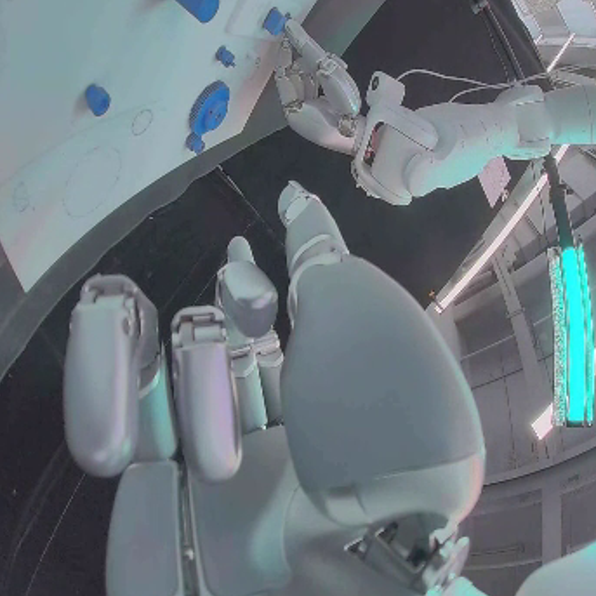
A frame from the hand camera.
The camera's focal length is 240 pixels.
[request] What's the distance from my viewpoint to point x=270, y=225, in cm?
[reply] Maybe 116.7 cm.
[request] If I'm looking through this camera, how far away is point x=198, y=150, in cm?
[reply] Roughly 26.9 cm.
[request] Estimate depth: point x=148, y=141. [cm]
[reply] Maybe 20.0 cm.
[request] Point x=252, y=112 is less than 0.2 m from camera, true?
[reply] No.
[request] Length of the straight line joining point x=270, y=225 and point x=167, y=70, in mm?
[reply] Best guess: 1025 mm.
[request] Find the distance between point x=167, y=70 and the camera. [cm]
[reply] Depth: 15.1 cm.
